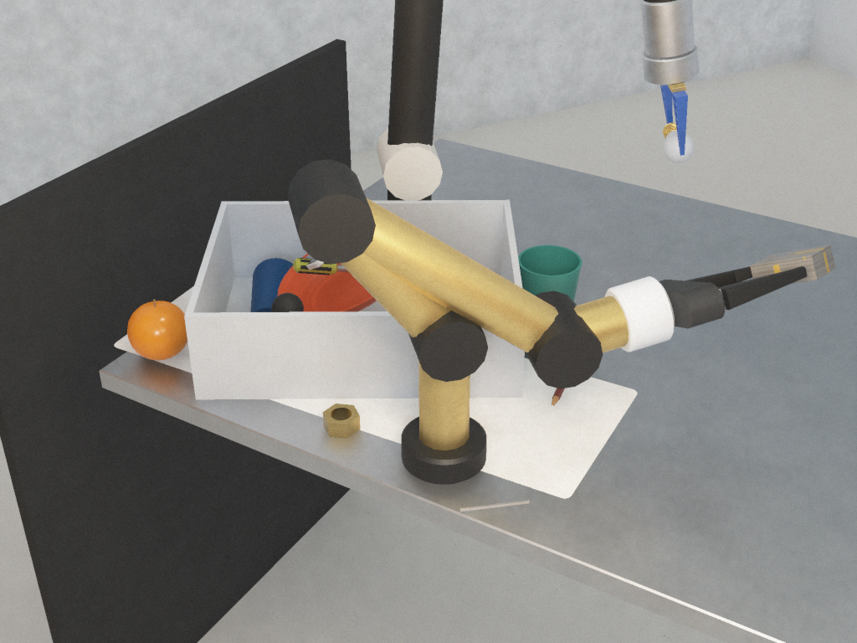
> What is the true 3D distance from the box @ (791, 260) to the spot at pixel (384, 108)?
A) 86 cm
B) 161 cm
C) 46 cm
D) 302 cm
D
> What is the true 3D distance from the bulb @ (674, 145) to the spot at pixel (495, 342)?
A) 107 cm
B) 74 cm
C) 51 cm
D) 35 cm
C
> What is the true 3D distance from the nut @ (341, 420) to the spot at pixel (197, 484)?
A) 33 cm
B) 83 cm
C) 52 cm
D) 132 cm
B
> What is the true 3D distance from the spot at pixel (42, 54) to the spot at pixel (179, 433)?
A) 19 cm
B) 195 cm
C) 89 cm
D) 41 cm
B
> What is the true 3D distance from the spot at pixel (407, 119) to the spot at pixel (700, 112)?
A) 220 cm
B) 312 cm
B
> Say the depth of the bulb @ (674, 145).
A) 168 cm
B) 103 cm
A
> How far is the box @ (791, 260) from me, looking through this camera?
A) 29 cm
B) 125 cm
C) 60 cm
B
